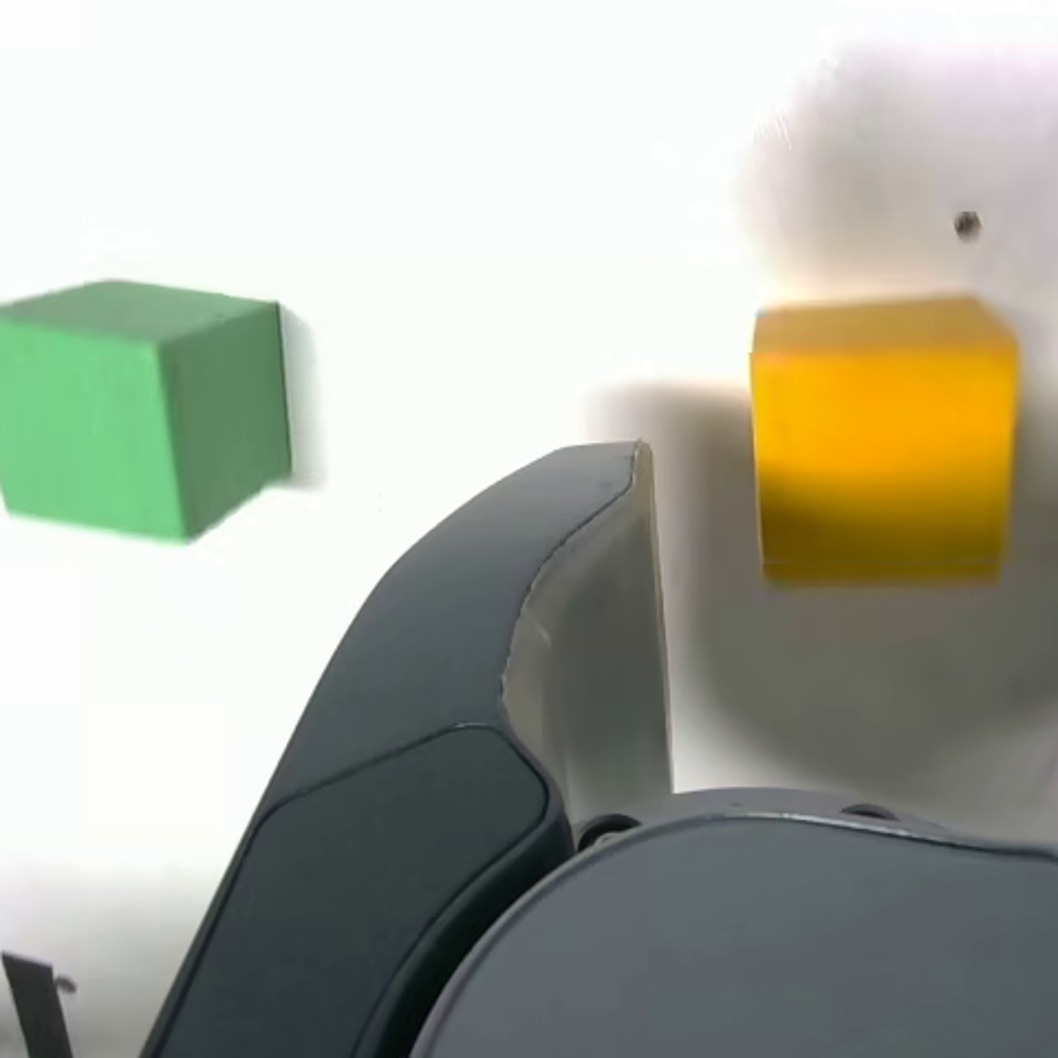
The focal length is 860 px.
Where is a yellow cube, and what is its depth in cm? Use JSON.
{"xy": [880, 397], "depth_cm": 13.2}
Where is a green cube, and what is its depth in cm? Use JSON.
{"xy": [131, 397], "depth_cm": 15.4}
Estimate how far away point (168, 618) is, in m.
0.23
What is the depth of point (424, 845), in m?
0.07
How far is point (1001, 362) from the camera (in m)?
0.13
